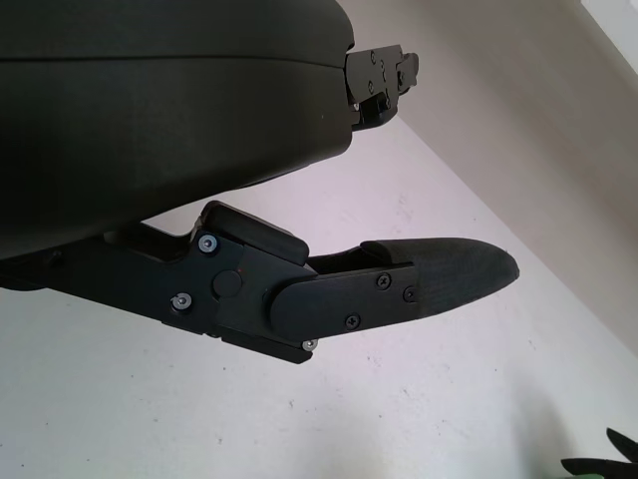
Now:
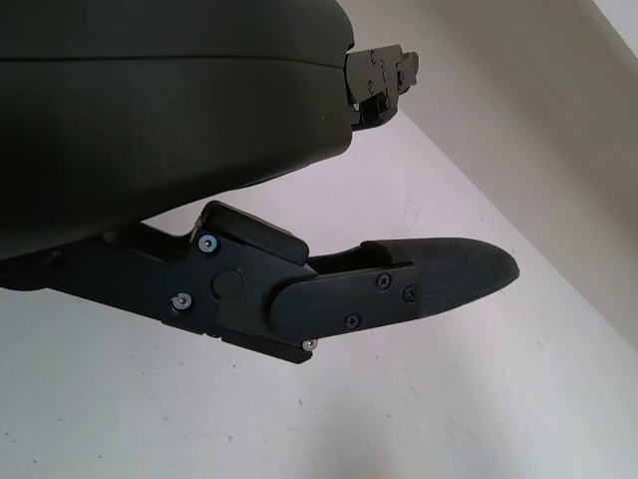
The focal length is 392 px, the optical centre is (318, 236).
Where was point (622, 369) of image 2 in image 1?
[618, 369]
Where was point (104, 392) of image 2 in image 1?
[97, 395]
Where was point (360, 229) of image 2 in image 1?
[351, 230]
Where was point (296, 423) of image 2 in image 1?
[287, 424]
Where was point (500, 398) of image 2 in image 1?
[493, 399]
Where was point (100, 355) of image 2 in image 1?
[93, 359]
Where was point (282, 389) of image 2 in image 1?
[273, 391]
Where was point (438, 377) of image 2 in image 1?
[430, 378]
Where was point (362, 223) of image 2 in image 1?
[355, 226]
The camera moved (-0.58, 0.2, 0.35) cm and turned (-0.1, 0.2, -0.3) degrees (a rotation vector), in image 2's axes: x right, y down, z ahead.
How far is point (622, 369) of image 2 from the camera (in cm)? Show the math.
In image 1: (618, 369)
Lens distortion: small
Corrected for the turn = (618, 369) rotated by (0.1, -0.2, 0.3) degrees = (615, 369)
Disparity in x = 615 - 622 = -7 px, too small to triangulate
Depth by eye: about 43.7 cm
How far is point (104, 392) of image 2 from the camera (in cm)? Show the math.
In image 1: (97, 395)
Lens distortion: small
Corrected for the turn = (97, 395) rotated by (0.1, -0.2, 0.3) degrees = (95, 393)
Disparity in x = 95 - 104 = -9 px, too small to triangulate
Depth by eye: about 15.0 cm
